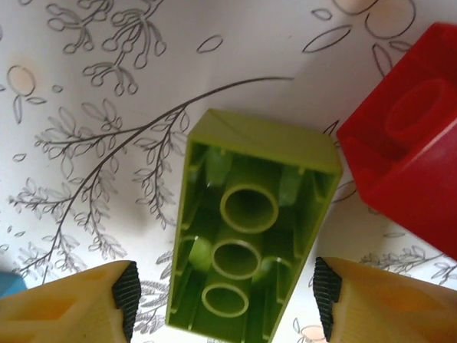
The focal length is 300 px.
1. Leave the rightmost of the two items and take the other. Which one gets taken, the red lego at 403,139 or the lime green lego at 261,177?
(1) the red lego
(2) the lime green lego
2
2. Supposing the image were spun a quarter turn four times, would the red lego at 403,139 lie to the left or right of the lime green lego at 261,177?
(1) left
(2) right
2
